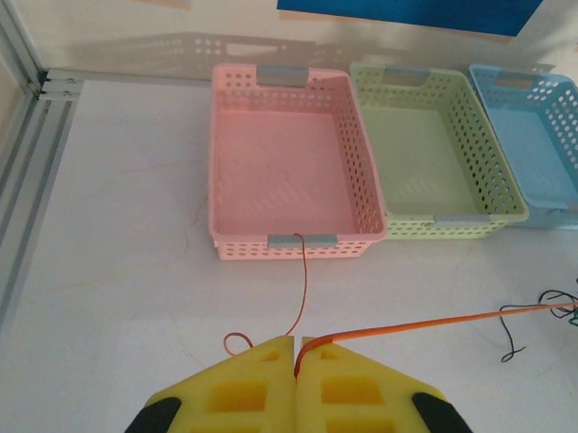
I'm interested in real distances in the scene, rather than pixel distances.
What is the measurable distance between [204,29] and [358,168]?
1.081ft

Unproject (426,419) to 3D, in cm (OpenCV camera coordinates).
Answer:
(2.1, 3.2, 5.7)

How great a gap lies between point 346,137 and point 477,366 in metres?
0.363

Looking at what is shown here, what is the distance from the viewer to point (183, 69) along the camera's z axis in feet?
2.111

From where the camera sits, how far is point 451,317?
44.0 centimetres

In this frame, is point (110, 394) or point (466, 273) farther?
point (466, 273)

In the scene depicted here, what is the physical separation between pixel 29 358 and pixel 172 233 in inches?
7.93

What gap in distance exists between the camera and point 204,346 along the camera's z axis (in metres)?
0.423

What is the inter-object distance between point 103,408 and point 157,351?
0.237 feet

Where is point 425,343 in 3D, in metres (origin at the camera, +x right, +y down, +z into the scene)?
(0.172, 0.160, 0.464)

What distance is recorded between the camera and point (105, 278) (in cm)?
44.4

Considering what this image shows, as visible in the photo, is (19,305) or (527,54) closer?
(19,305)

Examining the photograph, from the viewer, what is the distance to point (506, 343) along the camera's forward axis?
1.574ft

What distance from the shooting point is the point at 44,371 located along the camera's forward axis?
0.386 m

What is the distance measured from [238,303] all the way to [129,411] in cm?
15.9

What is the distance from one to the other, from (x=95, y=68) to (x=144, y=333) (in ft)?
1.536

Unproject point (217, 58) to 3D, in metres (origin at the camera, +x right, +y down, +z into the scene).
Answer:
(-0.121, -0.270, 0.630)

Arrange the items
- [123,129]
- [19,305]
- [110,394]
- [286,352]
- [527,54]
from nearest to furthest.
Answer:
[286,352], [110,394], [19,305], [123,129], [527,54]

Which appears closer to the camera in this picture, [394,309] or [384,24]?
[394,309]

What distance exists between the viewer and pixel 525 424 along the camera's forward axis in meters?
0.432

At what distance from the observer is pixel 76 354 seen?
39.9cm

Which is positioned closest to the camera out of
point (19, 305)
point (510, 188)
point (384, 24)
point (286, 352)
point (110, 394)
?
point (286, 352)

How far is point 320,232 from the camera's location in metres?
0.518
